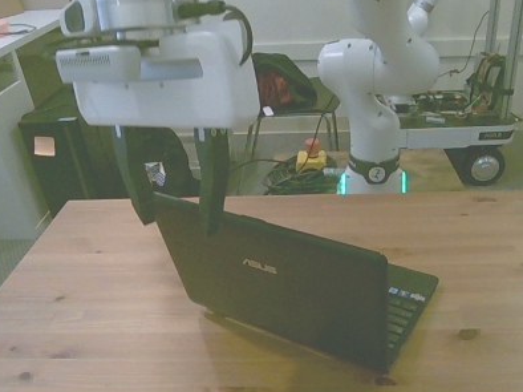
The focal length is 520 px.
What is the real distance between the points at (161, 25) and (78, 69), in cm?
12.1
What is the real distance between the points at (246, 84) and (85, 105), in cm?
18.5
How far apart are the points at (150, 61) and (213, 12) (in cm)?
7.4
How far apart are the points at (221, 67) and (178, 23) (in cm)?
6.0
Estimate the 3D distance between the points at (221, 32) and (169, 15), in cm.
5.0
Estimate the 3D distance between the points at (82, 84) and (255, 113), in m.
0.186
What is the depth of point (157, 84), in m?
0.431
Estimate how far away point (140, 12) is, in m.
0.396
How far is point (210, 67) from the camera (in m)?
0.394
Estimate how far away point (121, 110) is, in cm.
46.5
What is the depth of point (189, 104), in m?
0.417
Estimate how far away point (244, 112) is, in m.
0.404
